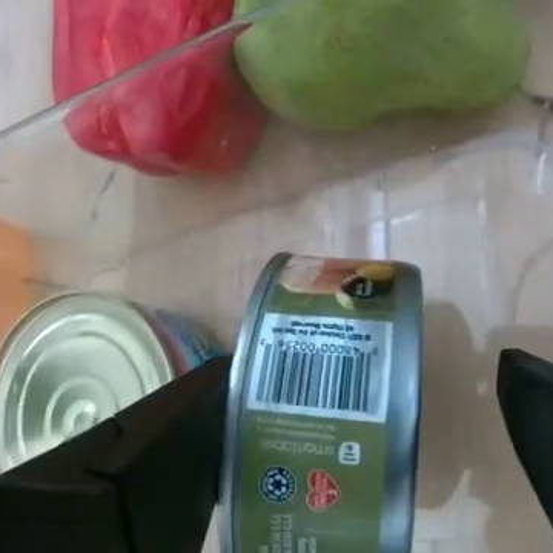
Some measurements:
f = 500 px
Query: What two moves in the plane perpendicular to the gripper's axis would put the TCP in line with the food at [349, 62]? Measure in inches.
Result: left by 0.1 inches; up by 2.6 inches
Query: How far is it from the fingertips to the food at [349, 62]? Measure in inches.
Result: 3.3 inches
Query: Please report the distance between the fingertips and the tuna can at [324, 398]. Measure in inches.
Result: 0.9 inches
